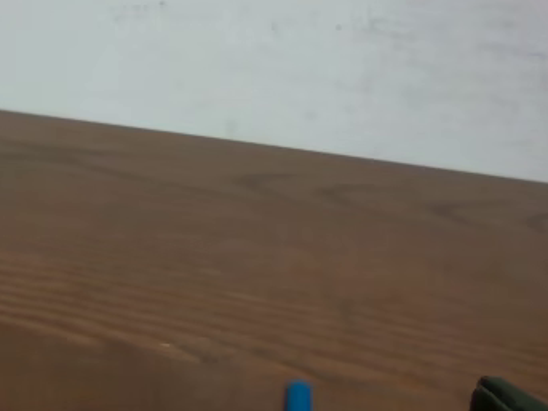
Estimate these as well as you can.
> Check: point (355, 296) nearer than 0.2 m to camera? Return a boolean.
false
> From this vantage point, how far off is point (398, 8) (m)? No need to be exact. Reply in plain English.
Maybe 0.54 m.
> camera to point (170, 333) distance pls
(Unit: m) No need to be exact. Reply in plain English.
It's roughly 0.34 m from the lens.
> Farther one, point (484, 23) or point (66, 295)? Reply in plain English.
Point (484, 23) is further away.
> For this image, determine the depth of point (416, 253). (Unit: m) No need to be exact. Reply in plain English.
Maybe 0.46 m.
